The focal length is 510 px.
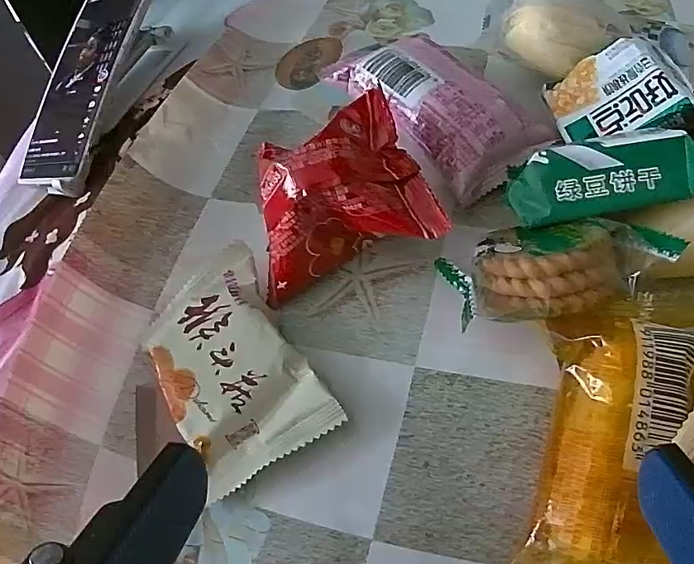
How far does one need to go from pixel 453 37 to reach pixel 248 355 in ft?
0.742

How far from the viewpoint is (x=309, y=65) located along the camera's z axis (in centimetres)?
29.7

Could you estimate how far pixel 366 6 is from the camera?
0.321 metres

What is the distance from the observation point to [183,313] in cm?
20.0

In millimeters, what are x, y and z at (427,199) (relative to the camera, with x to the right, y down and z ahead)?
(29, -31, 186)

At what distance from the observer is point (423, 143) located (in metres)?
0.217

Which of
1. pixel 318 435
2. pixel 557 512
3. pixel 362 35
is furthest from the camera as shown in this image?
pixel 362 35

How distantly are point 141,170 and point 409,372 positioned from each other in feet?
0.559

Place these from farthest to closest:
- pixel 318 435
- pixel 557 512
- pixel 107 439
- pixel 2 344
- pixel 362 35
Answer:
pixel 362 35 > pixel 2 344 > pixel 107 439 > pixel 318 435 > pixel 557 512

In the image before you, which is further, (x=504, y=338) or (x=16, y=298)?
(x=16, y=298)

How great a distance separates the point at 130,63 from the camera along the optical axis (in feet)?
1.111

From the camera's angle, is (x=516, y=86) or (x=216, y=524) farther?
(x=516, y=86)

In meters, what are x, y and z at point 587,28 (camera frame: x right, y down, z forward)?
(0.114, -0.128, 0.208)

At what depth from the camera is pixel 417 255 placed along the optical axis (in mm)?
213

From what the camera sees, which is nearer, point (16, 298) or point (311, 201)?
point (311, 201)

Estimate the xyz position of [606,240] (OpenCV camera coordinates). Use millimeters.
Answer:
(85, -14, 151)

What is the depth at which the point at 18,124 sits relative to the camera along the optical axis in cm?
69.5

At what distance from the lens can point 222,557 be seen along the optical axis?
0.169 meters

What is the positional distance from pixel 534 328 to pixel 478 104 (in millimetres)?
99

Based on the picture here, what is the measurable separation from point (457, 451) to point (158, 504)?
113mm

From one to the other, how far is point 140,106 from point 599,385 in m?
0.331

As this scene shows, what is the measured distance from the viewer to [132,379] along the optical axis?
21.0 centimetres

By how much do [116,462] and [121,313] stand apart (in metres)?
0.068
